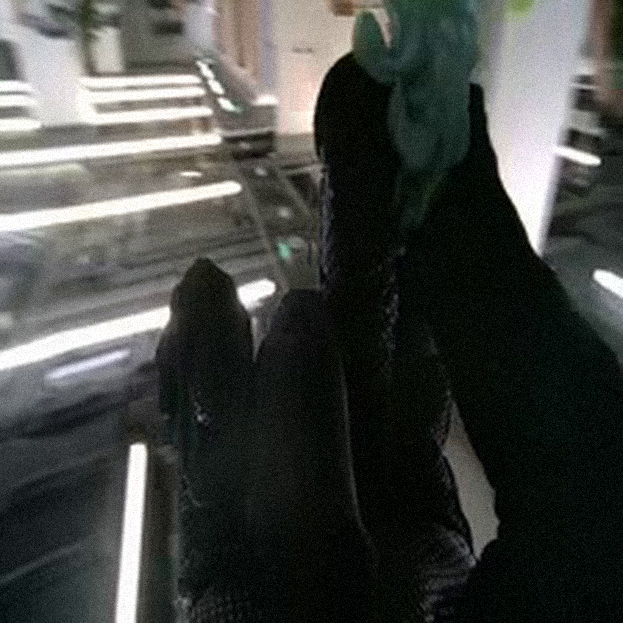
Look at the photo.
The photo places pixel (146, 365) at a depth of 2.95m.
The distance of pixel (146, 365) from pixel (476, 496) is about 2.98m.
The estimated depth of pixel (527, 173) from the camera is 2.19m.
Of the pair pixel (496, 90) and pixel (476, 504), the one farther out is pixel (476, 504).
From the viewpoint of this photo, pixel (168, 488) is 2.46m away.
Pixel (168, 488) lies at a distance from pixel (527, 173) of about 2.97m.
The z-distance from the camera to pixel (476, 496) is 2.52m.
